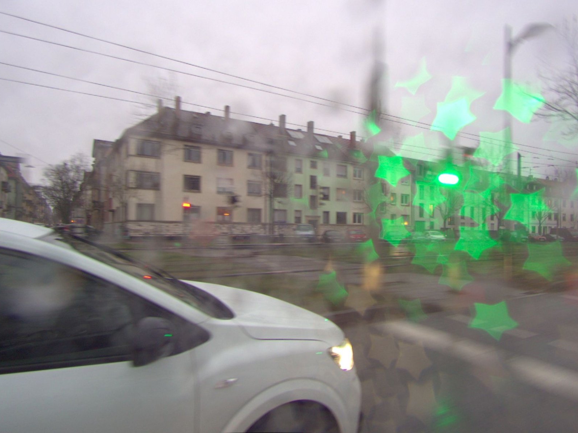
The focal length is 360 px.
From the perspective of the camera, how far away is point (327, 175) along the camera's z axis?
158 ft

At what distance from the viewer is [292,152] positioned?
4491 cm

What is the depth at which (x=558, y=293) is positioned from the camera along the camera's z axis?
834 cm

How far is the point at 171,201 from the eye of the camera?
36465 millimetres

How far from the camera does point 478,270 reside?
38.1ft

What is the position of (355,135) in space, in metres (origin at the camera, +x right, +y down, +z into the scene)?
(1.25, -1.49, 6.87)

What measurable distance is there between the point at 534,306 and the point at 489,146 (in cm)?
2794

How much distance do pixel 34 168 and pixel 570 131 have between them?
20.8 meters

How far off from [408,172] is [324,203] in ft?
58.2

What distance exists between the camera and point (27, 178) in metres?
11.6

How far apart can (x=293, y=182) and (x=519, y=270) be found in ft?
116

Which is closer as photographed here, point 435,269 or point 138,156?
point 435,269

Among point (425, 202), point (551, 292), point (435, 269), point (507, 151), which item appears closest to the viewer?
point (551, 292)

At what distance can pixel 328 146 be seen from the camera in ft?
164

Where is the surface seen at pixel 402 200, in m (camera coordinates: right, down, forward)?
(17.71, -2.49, 56.93)

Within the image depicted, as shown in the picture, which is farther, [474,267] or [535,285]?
[474,267]

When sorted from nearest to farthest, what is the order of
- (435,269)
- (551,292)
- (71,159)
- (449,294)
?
(449,294) → (551,292) → (435,269) → (71,159)

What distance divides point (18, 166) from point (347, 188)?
1671 inches

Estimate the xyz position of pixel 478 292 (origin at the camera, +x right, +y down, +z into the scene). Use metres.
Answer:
(4.08, 1.58, 7.92)

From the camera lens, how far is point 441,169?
810 centimetres

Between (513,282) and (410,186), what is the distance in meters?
50.7

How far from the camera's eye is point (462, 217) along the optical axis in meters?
65.8

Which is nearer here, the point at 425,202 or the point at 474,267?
the point at 474,267
